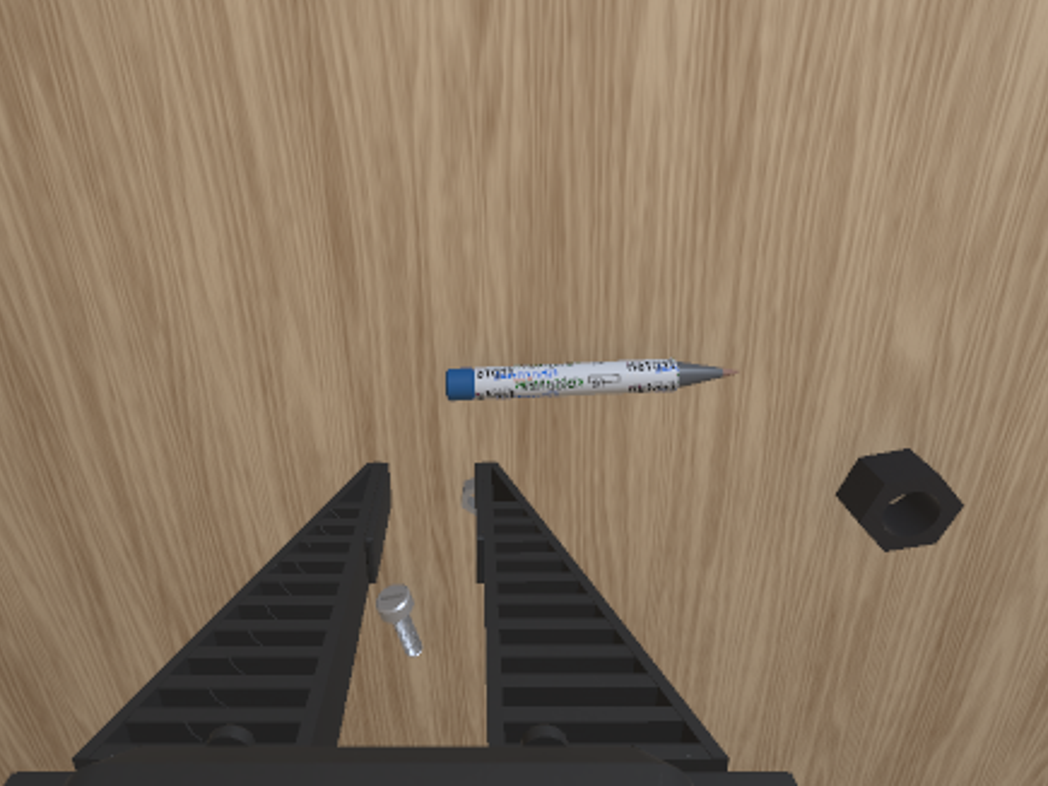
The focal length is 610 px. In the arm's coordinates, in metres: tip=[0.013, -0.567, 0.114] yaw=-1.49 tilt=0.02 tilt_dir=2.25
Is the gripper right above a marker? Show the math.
Marker: at (577, 379)
Going straight down, the gripper lands at: (451, 331)
Offset right in the image ≈ 0.045 m
Offset up in the image ≈ -0.013 m
Image right, in the arm's axes = (cos(yaw), sin(yaw)) = (cos(-1.49), sin(-1.49)) = (0.081, -0.997)
Image up, in the arm's axes = (-sin(yaw), cos(yaw)) = (0.997, 0.081)
Move = offset right × image right + offset up × image up = 0.045 × (0.081, -0.997) + (-0.013) × (0.997, 0.081) = (-0.009, -0.046) m
Goal = tip + move = (0.013, -0.567) + (-0.009, -0.046) = (0.004, -0.613) m
Distance to move = √((-0.009)² + (-0.046)²) = 0.047 m
Lined up (within 0.02 m)? 0.047 ≥ 0.02, so no
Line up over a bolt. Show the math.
Bolt: at (396, 613)
Going straight down, the gripper lands at: (451, 331)
Offset right in the image ≈ -0.024 m
Offset up in the image ≈ -0.119 m
Image right, in the arm's axes = (cos(yaw), sin(yaw)) = (cos(-1.49), sin(-1.49)) = (0.081, -0.997)
Image up, in the arm's axes = (-sin(yaw), cos(yaw)) = (0.997, 0.081)
Move = offset right × image right + offset up × image up = -0.024 × (0.081, -0.997) + (-0.119) × (0.997, 0.081) = (-0.121, 0.014) m
Goal = tip + move = (0.013, -0.567) + (-0.121, 0.014) = (-0.108, -0.553) m
Distance to move = √((-0.121)² + 0.014²) = 0.122 m
Lined up already (within 0.02 m)? 0.122 ≥ 0.02, so no
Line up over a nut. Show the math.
Nut: at (907, 512)
Going straight down, the gripper lands at: (451, 331)
Offset right in the image ≈ 0.177 m
Offset up in the image ≈ -0.072 m
Image right, in the arm's axes = (cos(yaw), sin(yaw)) = (cos(-1.49), sin(-1.49)) = (0.081, -0.997)
Image up, in the arm's axes = (-sin(yaw), cos(yaw)) = (0.997, 0.081)
Move = offset right × image right + offset up × image up = 0.177 × (0.081, -0.997) + (-0.072) × (0.997, 0.081) = (-0.057, -0.182) m
Goal = tip + move = (0.013, -0.567) + (-0.057, -0.182) = (-0.044, -0.749) m
Distance to move = √((-0.057)² + (-0.182)²) = 0.191 m
Lined up already (within 0.02 m)? 0.191 ≥ 0.02, so no
